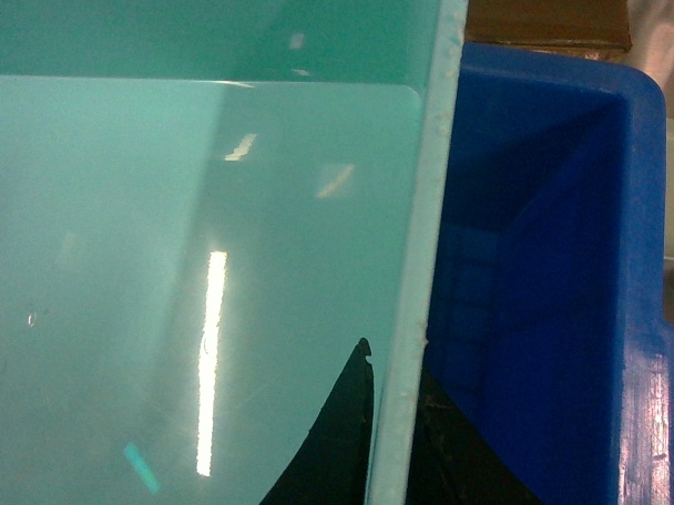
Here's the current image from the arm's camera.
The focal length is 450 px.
Estimate the distance between the camera and the brown box near 548,14. [millimeters] It's about 454 mm away.
Estimate the distance between the camera and the spot at pixel 643,216. [millimeters] It's about 172 mm away.
Estimate the distance between the camera and the spot at pixel 460,370. [millimeters] It's about 329 mm away.
Estimate the distance between the camera and the spot at pixel 376,156. [millimeters] It's about 161 mm away.
Estimate the distance between the camera and the spot at pixel 652,114. [millimeters] It's about 185 mm away.
Estimate the distance between the camera and the spot at pixel 143,277. [millimeters] It's about 168 mm away.
What is the depth value of the spot at pixel 430,426? [millimeters] I'd estimate 74 mm.
Tell me how far into the scene the spot at pixel 111,189 sits, measured from the camera. [millimeters] 176 mm or so.
